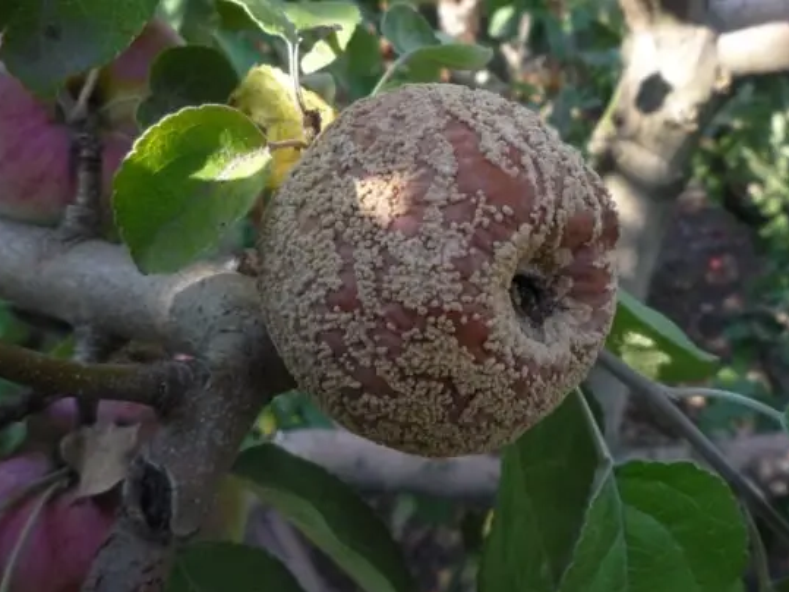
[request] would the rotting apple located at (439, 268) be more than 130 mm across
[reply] no
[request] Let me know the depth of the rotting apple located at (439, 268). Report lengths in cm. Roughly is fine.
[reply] Maybe 31 cm.
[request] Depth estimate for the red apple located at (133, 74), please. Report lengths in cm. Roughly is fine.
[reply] I'd say 39 cm.
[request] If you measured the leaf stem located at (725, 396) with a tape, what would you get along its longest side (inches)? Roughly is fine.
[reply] Around 1 in, longest side.
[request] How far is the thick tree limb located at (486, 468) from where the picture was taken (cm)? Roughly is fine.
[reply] Approximately 60 cm.
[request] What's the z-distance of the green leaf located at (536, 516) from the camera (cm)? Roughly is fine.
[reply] 40 cm from the camera.
